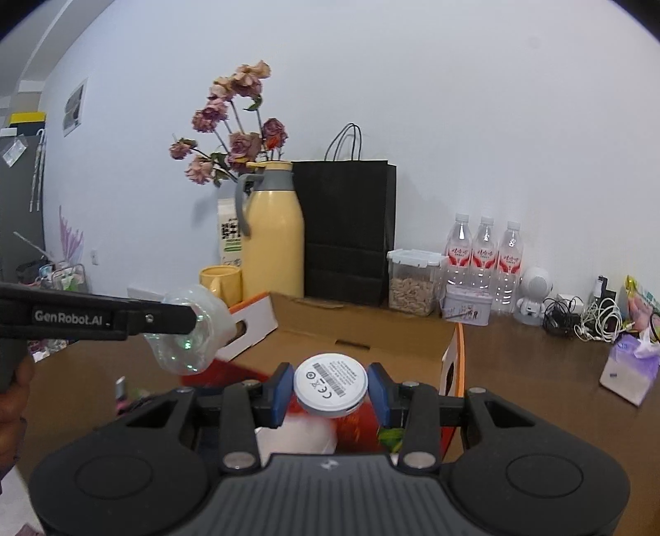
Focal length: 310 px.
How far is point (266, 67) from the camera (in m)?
0.474
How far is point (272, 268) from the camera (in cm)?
61.4
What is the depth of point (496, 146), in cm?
58.2
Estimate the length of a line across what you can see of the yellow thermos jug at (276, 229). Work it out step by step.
True size ≈ 13.1 cm
Edge pixels: (240, 232), (303, 227)
Apparent size = sqrt((303 - 240)^2 + (232 - 227)^2) = 63 px
